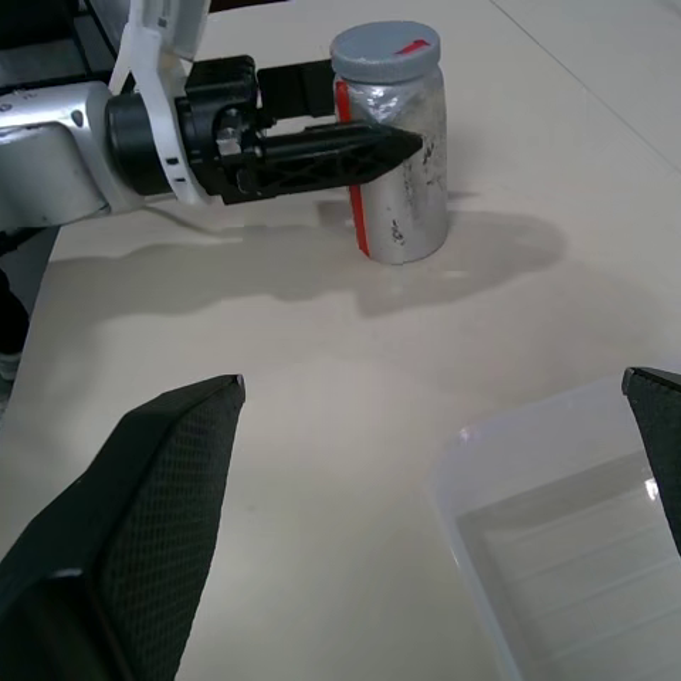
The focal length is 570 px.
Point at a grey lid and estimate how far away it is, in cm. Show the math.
Position in the image: (382, 50)
Edge pixels: (331, 52), (439, 52)
Apparent size = 439 - 331 = 108 px
Physical size ≈ 5.0 cm
Depth = focal length · physical size / apparent size = 570 · 5.0 / 108 = 26.4 cm
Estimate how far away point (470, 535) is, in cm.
21.8
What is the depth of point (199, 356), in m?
0.297
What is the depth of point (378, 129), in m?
0.259
